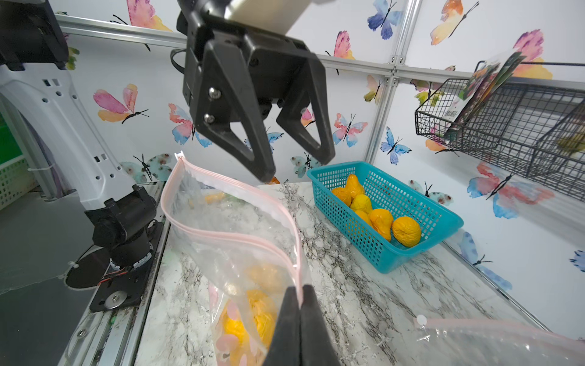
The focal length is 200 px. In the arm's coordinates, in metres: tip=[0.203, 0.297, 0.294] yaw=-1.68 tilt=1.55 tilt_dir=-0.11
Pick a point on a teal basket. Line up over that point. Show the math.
Teal basket: pixel (408, 251)
Going straight down, the gripper lands: below the image
Gap right in the image ≈ 0.237 m
Gap up in the image ≈ 0.224 m
Image right, in the arm's axes = (cos(yaw), sin(yaw)) = (cos(-1.68), sin(-1.68)) = (-0.109, -0.994)
Image up, in the arm's axes = (-sin(yaw), cos(yaw)) = (0.994, -0.109)
Move = gap right × image right + gap up × image up = 0.237 × (-0.109, -0.994) + 0.224 × (0.994, -0.109) = (0.197, -0.260) m
Goal = tip + move = (0.203, 0.297) + (0.197, -0.260) = (0.400, 0.037) m
Distance to move = √(0.197² + (-0.260)²) = 0.326 m
Already lined up (within 0.02 m)? 0.326 ≥ 0.02, so no
